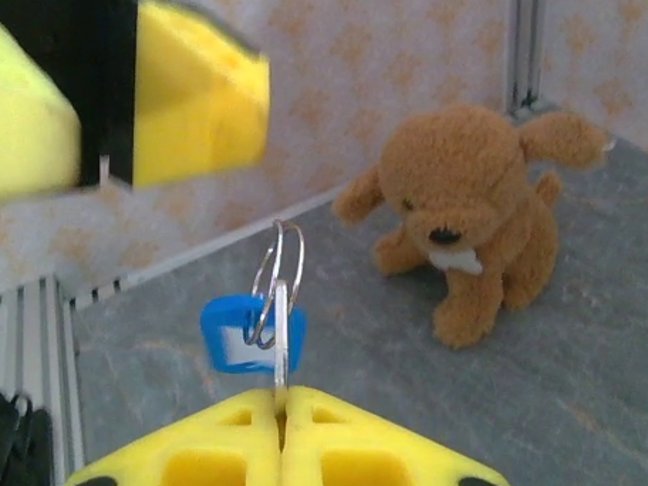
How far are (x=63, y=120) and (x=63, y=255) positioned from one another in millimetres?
682

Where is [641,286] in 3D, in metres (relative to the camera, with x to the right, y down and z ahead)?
(0.301, 0.040, 0.550)

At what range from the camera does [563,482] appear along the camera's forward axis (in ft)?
1.426

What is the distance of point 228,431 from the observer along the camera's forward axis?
0.250 feet

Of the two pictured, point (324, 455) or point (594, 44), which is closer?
point (324, 455)

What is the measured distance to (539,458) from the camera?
0.450 meters

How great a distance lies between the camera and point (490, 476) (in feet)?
0.226

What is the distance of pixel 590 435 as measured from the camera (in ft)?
1.495

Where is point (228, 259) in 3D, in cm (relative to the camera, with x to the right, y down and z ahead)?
(-11.8, 2.0, 67.8)

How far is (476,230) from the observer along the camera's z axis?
1.425 feet

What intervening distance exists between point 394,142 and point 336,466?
1.305 feet

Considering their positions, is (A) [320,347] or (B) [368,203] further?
(A) [320,347]

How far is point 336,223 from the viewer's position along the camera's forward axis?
2.263 ft

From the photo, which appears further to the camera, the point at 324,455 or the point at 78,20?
the point at 78,20

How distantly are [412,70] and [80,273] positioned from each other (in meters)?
0.534

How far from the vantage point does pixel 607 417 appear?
465 mm

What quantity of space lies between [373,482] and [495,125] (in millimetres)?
393
